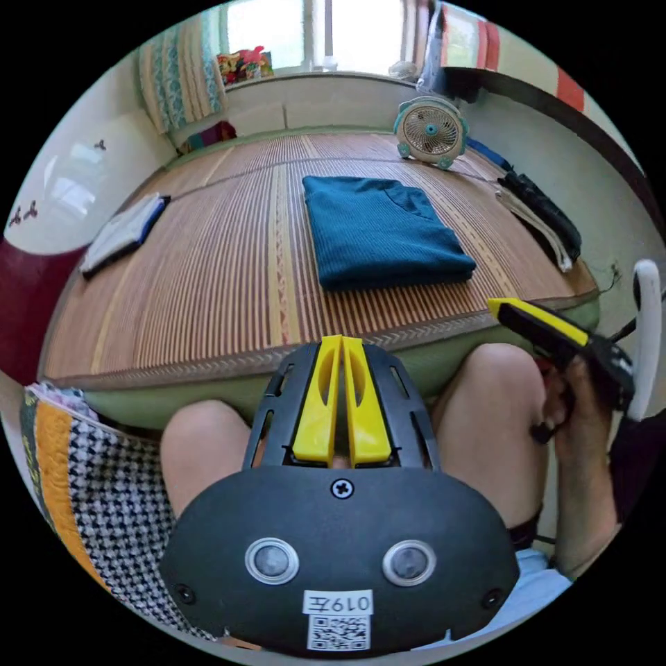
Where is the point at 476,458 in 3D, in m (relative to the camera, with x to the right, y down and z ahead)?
(0.250, 0.217, 0.256)

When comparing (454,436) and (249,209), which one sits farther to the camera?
(249,209)

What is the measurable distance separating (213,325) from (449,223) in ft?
2.239

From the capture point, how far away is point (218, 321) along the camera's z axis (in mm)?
339

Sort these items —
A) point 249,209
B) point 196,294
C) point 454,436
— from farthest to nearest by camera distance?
point 249,209 → point 196,294 → point 454,436

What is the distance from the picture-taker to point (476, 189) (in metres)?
0.637

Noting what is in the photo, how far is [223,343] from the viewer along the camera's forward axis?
0.324 m

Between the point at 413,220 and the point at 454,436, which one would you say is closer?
the point at 454,436

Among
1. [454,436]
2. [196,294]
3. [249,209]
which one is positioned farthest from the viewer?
[249,209]

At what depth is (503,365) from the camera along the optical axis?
0.915ft

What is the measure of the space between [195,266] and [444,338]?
587 mm

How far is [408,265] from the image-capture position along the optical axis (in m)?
0.332

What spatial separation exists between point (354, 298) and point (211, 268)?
13.36 inches

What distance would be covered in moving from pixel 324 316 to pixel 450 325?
250mm

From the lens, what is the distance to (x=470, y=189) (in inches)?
24.50

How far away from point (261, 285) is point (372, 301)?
23.0 centimetres

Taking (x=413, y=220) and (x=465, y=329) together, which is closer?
(x=465, y=329)

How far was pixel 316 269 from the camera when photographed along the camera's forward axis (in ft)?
1.306

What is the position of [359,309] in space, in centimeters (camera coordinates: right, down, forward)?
(4.0, -5.4, 36.9)

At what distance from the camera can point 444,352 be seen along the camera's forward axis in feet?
1.152

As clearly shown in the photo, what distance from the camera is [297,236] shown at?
43.0cm

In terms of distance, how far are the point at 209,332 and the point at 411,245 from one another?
437 mm

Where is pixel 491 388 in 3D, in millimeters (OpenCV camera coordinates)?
(279, 91, 280)
